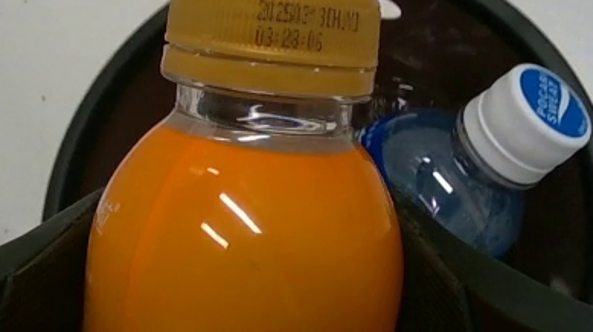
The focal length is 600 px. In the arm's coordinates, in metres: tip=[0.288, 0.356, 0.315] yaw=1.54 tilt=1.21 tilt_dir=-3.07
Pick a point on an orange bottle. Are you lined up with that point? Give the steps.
Orange bottle: at (241, 218)
Going straight down, the gripper lands at: (248, 203)
Gap right in the image ≈ 0.014 m
Gap up in the image ≈ -0.014 m
Image right, in the arm's axes = (cos(yaw), sin(yaw)) = (cos(1.54), sin(1.54)) = (0.031, 1.000)
Image up, in the arm's axes = (-sin(yaw), cos(yaw)) = (-1.000, 0.031)
Move = gap right · image right + gap up · image up = 0.014 · (0.031, 1.000) + (-0.014) · (-1.000, 0.031) = (0.014, 0.014) m
Target = tip + move = (0.288, 0.356) + (0.014, 0.014) = (0.302, 0.370) m
Distance to move = √(0.014² + 0.014²) = 0.01980 m
Lined up (within 0.02 m)? 0.01980 < 0.02, so yes
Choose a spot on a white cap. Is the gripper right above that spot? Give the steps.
White cap: at (519, 125)
Going straight down, the gripper lands at: (248, 203)
Gap right in the image ≈ 0.068 m
Gap up in the image ≈ 0.023 m
Image right, in the arm's axes = (cos(yaw), sin(yaw)) = (cos(1.54), sin(1.54)) = (0.031, 1.000)
Image up, in the arm's axes = (-sin(yaw), cos(yaw)) = (-1.000, 0.031)
Move = gap right · image right + gap up · image up = 0.068 · (0.031, 1.000) + 0.023 · (-1.000, 0.031) = (-0.021, 0.069) m
Target = tip + move = (0.288, 0.356) + (-0.021, 0.069) = (0.267, 0.425) m
Distance to move = √((-0.021)² + 0.069²) = 0.072 m
Lined up (within 0.02 m)? 0.072 ≥ 0.02, so no
